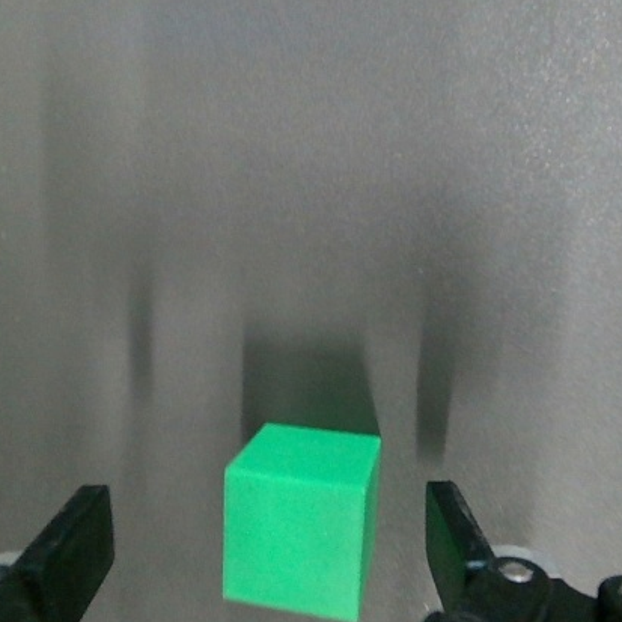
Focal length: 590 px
Input: Can you tell me the distance from the gripper's fingers to the green cube seen at (298, 520) in cm? No need to be exact.
Output: about 3 cm
